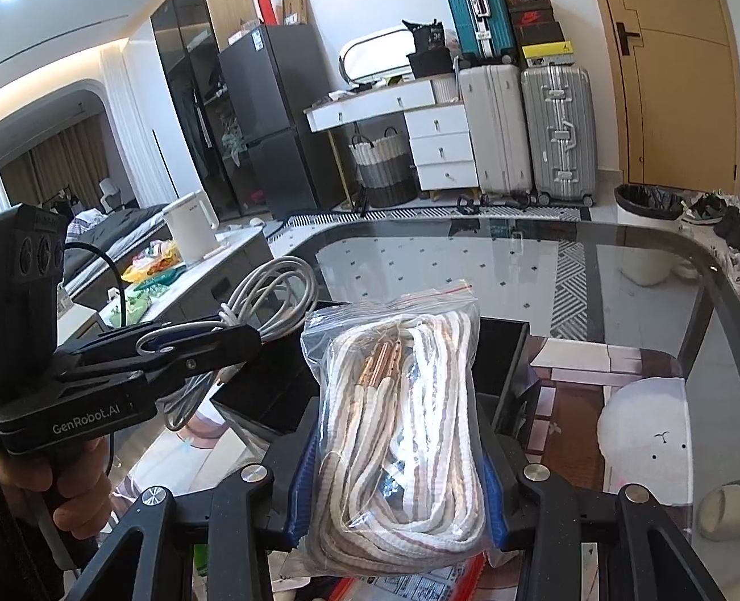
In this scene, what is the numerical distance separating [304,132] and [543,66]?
150.9cm

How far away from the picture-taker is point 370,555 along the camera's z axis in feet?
0.246

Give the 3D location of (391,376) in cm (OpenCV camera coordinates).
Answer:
(0.7, 2.5, 11.4)

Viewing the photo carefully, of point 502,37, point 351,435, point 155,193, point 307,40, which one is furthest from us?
point 155,193

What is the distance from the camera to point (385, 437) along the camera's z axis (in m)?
0.099

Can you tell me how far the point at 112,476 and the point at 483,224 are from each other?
0.630 metres

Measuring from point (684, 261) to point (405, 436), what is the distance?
1.531 feet

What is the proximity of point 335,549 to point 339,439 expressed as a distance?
3.4cm

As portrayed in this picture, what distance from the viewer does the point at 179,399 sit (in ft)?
0.559

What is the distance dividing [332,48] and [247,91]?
67.0 centimetres

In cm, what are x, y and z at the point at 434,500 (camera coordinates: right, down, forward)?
(1.7, 5.3, 8.1)

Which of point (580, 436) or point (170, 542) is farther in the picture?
point (580, 436)

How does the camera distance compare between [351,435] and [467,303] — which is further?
[467,303]

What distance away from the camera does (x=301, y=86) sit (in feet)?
6.618

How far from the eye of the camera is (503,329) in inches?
8.00

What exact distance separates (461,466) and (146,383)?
12.2 cm

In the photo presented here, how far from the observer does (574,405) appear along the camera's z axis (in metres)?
0.213

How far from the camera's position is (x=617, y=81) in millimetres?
1345

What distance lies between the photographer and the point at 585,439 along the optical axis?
0.615ft

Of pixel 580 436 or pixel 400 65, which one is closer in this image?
pixel 580 436

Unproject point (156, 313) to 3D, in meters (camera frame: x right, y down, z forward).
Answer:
(-0.602, 0.028, 0.851)

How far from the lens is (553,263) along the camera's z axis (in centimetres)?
39.9

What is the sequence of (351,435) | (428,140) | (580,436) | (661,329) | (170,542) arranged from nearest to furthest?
(170,542), (351,435), (580,436), (661,329), (428,140)
